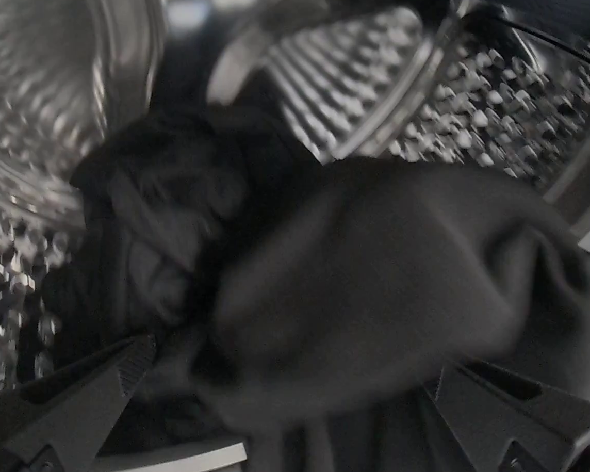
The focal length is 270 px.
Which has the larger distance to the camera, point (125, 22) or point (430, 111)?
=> point (430, 111)
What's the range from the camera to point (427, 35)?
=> 8.8 inches
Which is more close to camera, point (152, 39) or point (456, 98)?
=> point (152, 39)
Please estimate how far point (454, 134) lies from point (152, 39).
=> 10.9 inches
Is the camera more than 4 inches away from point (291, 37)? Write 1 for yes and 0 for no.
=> 1
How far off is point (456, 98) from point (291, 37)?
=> 7.2 inches
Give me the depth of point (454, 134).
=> 9.5 inches
